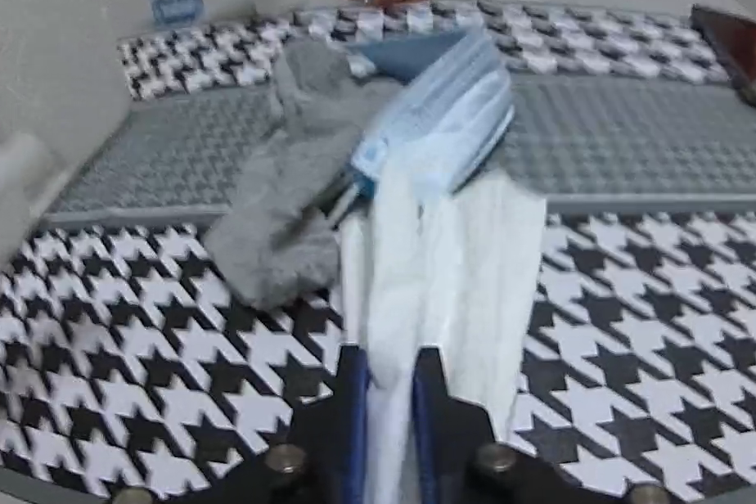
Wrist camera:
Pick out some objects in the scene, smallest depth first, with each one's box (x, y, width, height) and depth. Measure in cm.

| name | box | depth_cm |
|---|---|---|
| gray cloth | [205, 40, 195, 269] | 16.1 |
| blue face mask | [351, 32, 163, 168] | 20.5 |

